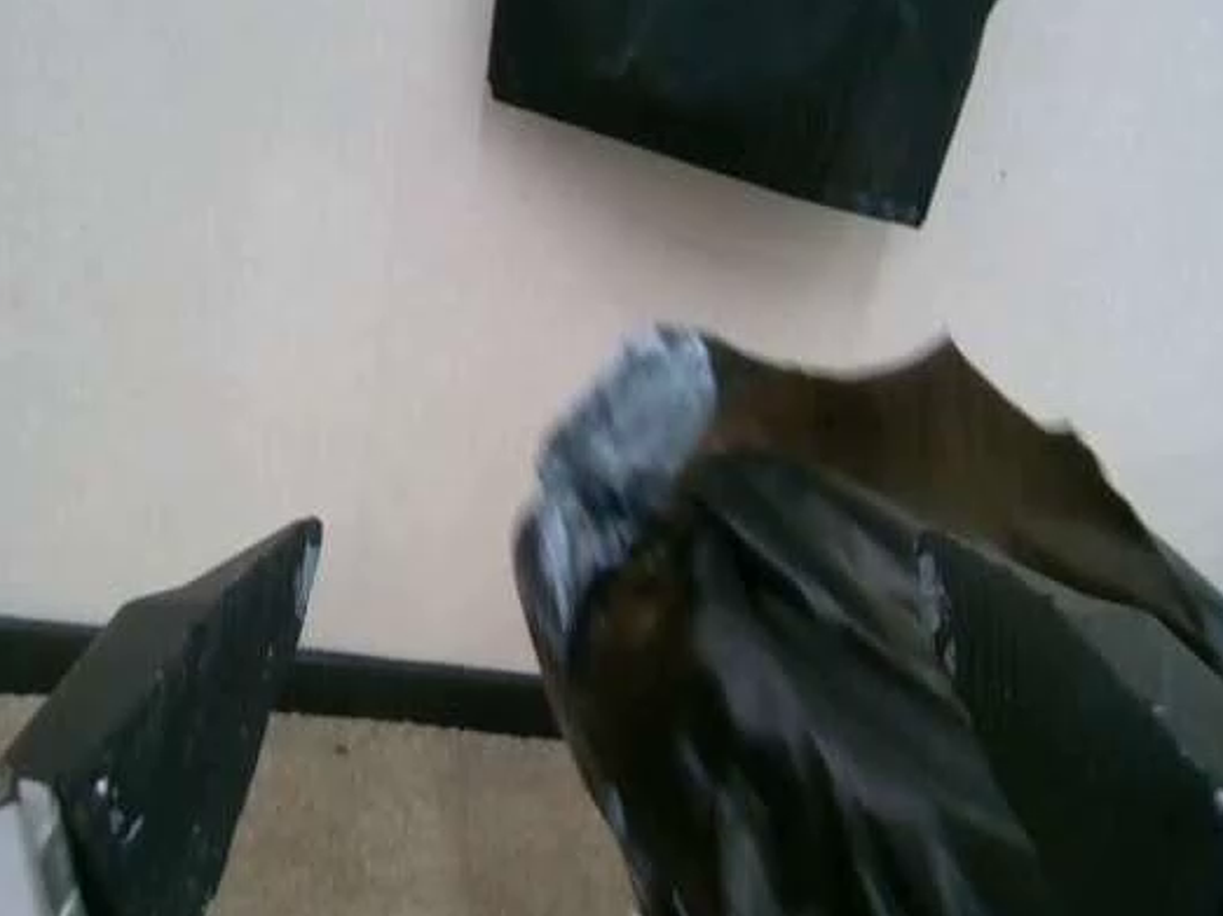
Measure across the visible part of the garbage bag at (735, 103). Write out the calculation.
Real span ≈ 29.2 cm
Endpoints: (514, 103), (959, 103)
Apparent span = 959 - 514 = 445 px
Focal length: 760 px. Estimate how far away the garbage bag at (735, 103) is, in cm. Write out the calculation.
Distance from the camera = focal length × real span / apparent span = 760 × 29.2 / 445 = 49.9 cm
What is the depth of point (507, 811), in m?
0.65
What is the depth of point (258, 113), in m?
0.47
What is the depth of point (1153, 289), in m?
0.61
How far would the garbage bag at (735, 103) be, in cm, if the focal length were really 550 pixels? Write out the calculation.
Distance from the camera = focal length × real span / apparent span = 550 × 29.2 / 445 = 36.1 cm
